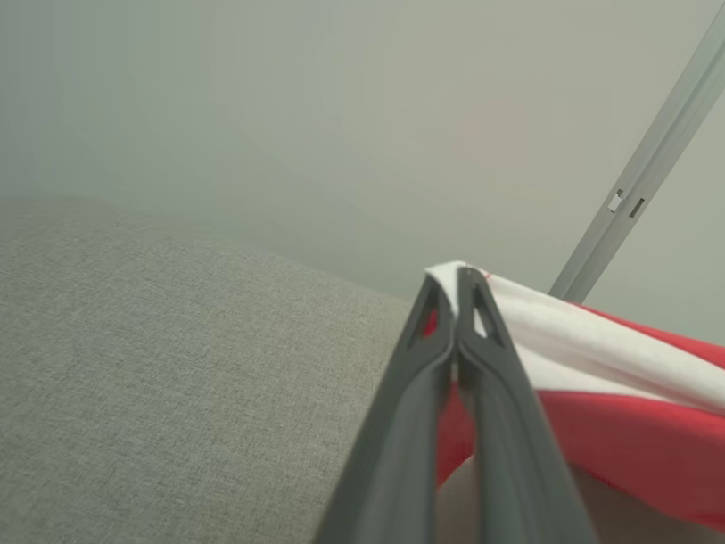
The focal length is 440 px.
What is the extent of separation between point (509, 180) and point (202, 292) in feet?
1.488

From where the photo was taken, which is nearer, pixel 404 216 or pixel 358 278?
pixel 404 216

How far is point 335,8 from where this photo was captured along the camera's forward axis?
531 millimetres

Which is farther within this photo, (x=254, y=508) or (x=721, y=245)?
(x=721, y=245)

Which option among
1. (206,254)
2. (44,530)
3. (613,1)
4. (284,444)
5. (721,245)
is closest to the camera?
(44,530)

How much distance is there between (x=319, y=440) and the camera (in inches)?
9.05

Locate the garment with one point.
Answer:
[717, 416]

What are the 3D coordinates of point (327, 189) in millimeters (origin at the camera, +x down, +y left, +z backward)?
(-120, 47, -642)

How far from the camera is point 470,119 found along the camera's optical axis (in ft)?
1.863

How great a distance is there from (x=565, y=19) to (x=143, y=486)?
60.7cm

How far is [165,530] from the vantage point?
0.588 ft

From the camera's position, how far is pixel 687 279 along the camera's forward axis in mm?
634

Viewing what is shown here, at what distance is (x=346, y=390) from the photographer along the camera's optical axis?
0.264 m

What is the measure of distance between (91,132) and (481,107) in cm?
53.2

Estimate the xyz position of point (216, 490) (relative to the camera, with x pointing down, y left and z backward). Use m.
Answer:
(0.092, 0.060, -0.197)

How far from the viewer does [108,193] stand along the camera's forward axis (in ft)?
2.246

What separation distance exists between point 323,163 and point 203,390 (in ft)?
1.451

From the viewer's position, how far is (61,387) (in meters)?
0.220
